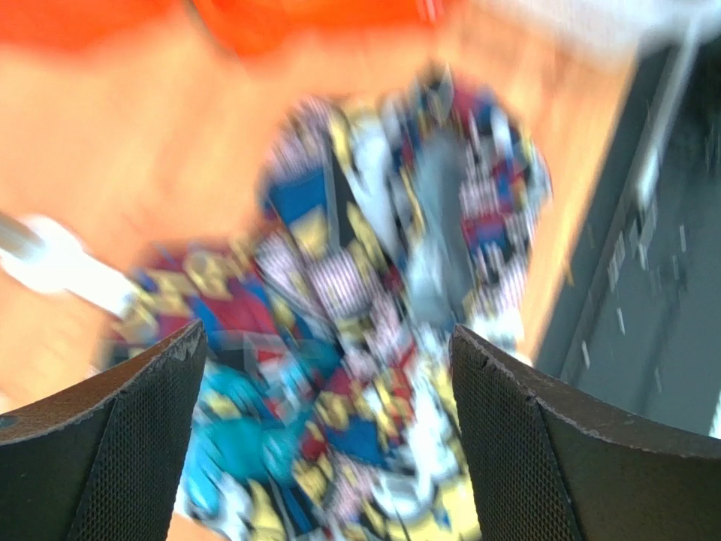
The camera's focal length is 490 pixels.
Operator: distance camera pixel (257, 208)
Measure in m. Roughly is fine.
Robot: Around 0.43 m.
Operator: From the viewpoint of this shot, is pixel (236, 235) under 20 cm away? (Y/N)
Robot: N
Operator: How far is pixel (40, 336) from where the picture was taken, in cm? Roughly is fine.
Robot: Roughly 40 cm.
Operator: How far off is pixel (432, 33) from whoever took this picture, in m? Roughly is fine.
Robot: Somewhere near 0.48 m.
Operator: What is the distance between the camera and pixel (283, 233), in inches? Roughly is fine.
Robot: Pixel (283, 233) sits about 15 in away.
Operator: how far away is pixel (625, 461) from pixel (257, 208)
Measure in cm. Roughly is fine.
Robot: Estimated: 40 cm.
